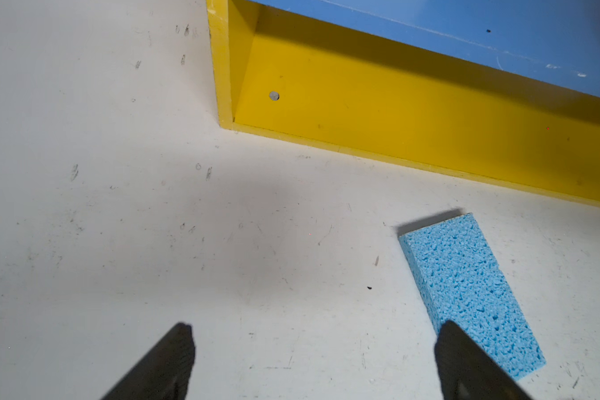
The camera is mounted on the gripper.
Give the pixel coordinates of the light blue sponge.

(471,291)

